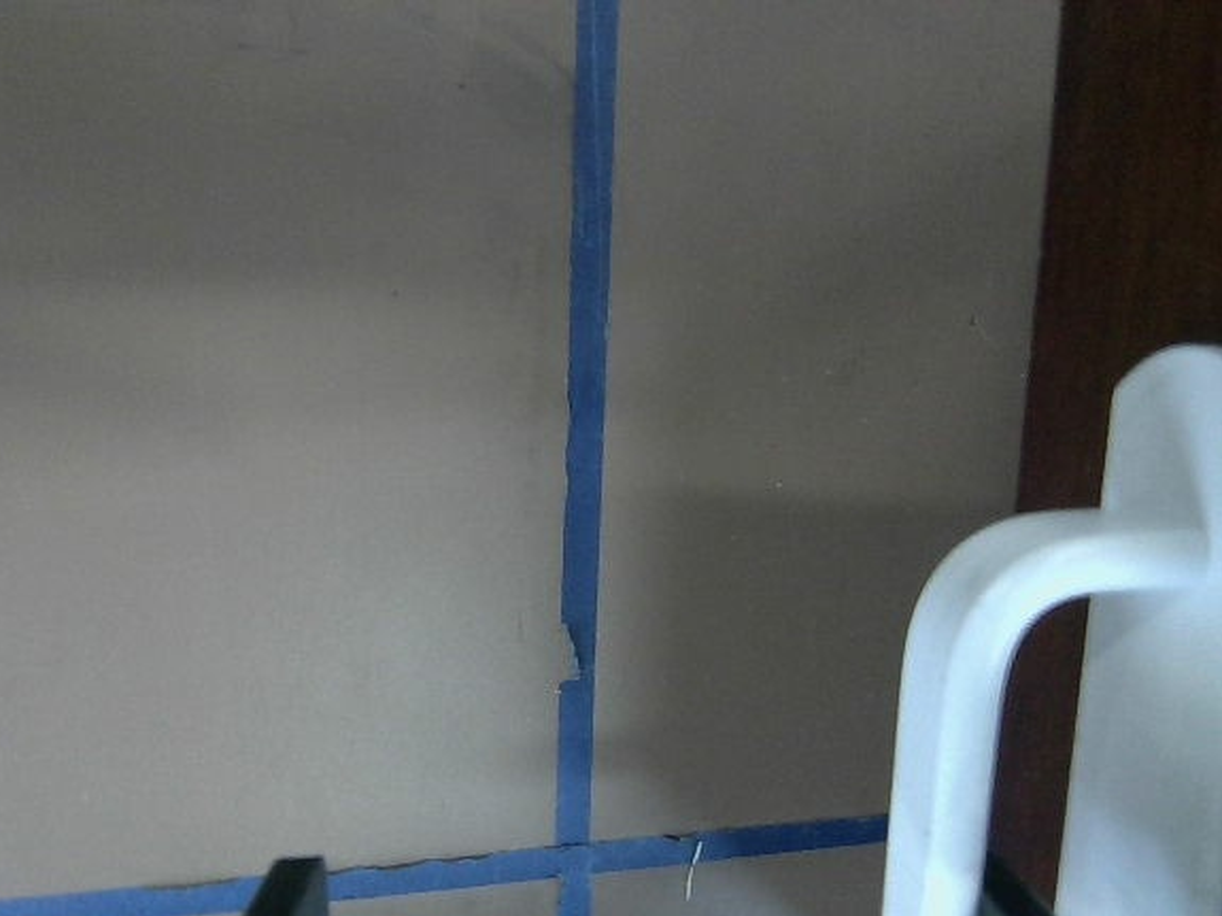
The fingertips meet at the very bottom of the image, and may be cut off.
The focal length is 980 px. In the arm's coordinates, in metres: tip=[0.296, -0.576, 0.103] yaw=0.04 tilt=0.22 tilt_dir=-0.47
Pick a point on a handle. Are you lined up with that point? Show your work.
Handle: pixel (970, 704)
Going straight down, the gripper lands at: (517, 654)
Offset right in the picture ≈ 0.050 m
Offset up in the picture ≈ 0.030 m (measured in the arm's xy plane; from this camera angle, the point appears below the landing spot)
Picture right, in the arm's axes = (cos(yaw), sin(yaw)) = (cos(0.04), sin(0.04)) = (0.999, 0.040)
Picture up, in the arm's axes = (-sin(yaw), cos(yaw)) = (-0.040, 0.999)
Move = offset right × picture right + offset up × picture up = 0.050 × (0.999, 0.040) + 0.030 × (-0.040, 0.999) = (0.049, 0.032) m
Goal = tip + move = (0.296, -0.576) + (0.049, 0.032) = (0.345, -0.544) m
Length of the move = √(0.049² + 0.032²) = 0.059 m
Lined up (within 0.02 m)? 0.059 ≥ 0.02, so no
